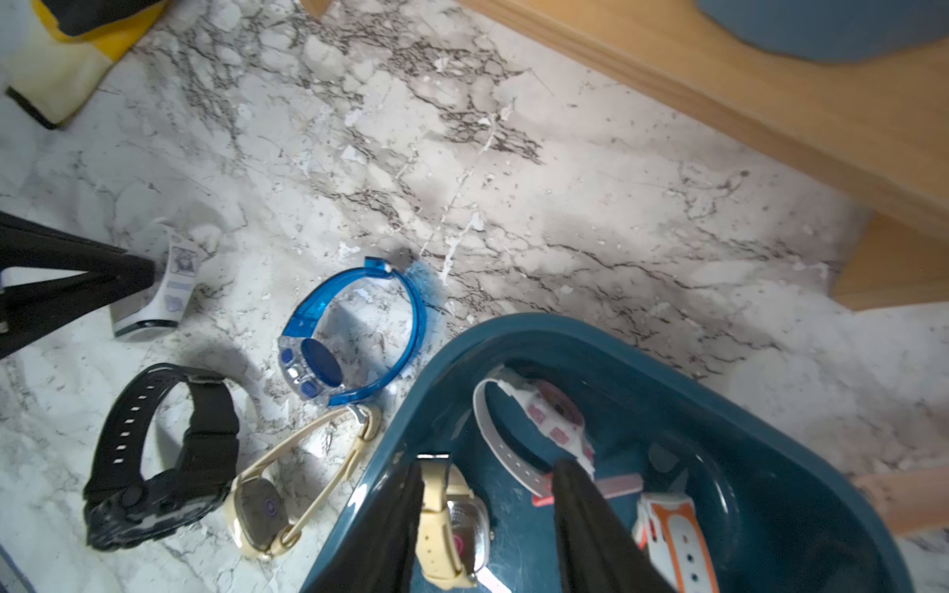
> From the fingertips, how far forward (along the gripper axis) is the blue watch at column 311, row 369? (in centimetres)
7.0
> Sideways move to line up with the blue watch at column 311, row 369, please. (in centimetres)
8.4 left
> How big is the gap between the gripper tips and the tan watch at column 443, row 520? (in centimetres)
4.5
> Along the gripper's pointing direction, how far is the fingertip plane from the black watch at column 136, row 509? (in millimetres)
30
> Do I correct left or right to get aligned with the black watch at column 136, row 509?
left
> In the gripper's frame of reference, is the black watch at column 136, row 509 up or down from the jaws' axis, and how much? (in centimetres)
6.1 down
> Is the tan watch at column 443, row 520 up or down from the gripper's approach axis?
down
